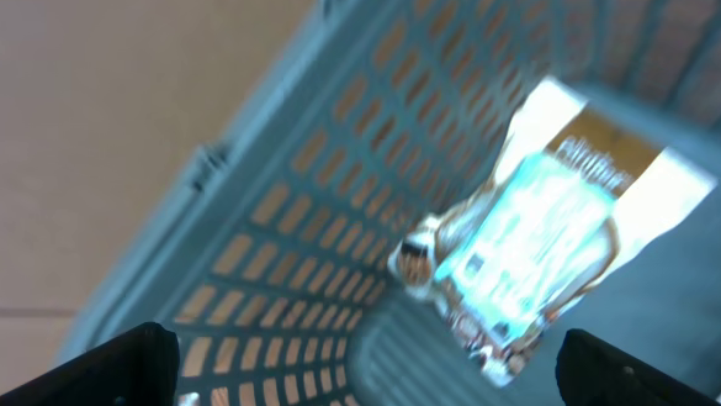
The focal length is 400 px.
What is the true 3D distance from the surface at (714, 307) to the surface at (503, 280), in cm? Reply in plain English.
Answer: distance from the surface at (714, 307) to the surface at (503, 280) is roughly 15.2 centimeters
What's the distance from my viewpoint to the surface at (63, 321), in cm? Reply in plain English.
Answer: Seen from the camera, the surface at (63, 321) lies at a depth of 32.2 centimeters.
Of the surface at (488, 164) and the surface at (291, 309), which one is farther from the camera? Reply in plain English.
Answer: Of the surface at (291, 309) and the surface at (488, 164), the one farther from the camera is the surface at (488, 164).
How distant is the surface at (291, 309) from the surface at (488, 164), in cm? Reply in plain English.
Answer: The surface at (488, 164) and the surface at (291, 309) are 22.6 centimeters apart.
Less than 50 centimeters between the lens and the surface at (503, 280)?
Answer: yes
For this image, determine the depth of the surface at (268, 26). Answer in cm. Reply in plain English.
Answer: The surface at (268, 26) is at a depth of 32.1 centimeters.
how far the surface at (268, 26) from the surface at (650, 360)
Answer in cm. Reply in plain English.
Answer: The segment joining the surface at (268, 26) and the surface at (650, 360) has a length of 39.2 centimeters.
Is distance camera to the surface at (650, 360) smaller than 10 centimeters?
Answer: no
